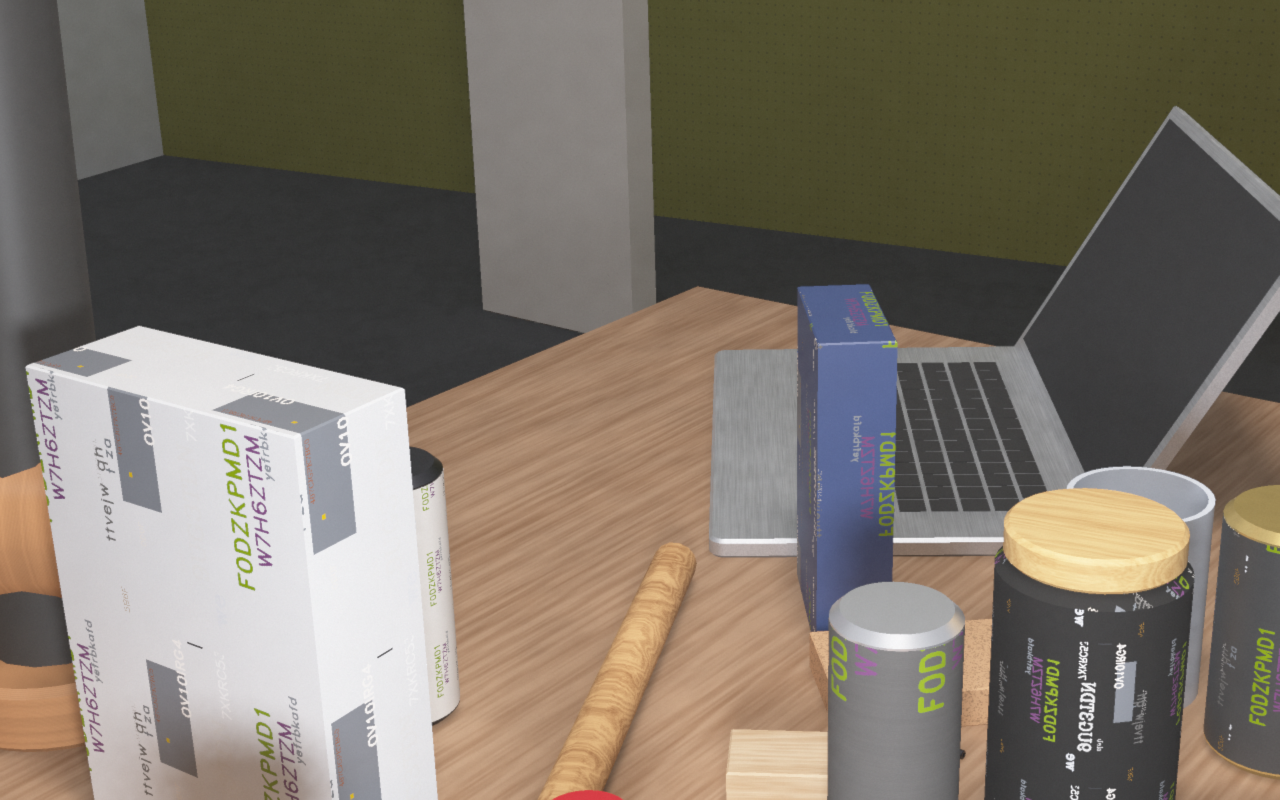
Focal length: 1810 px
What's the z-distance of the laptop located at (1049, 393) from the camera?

About 123.9 centimetres.

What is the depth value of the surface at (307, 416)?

Somewhere near 68.9 centimetres.

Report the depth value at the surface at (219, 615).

About 73.1 centimetres.

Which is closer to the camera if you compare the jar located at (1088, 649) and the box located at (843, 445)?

The jar sits closer.

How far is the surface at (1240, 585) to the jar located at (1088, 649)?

About 13.4 centimetres.

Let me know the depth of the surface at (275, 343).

350.0 centimetres or so.

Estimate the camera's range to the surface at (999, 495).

I'd estimate 110.2 centimetres.

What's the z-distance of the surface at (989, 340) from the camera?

Roughly 339.0 centimetres.

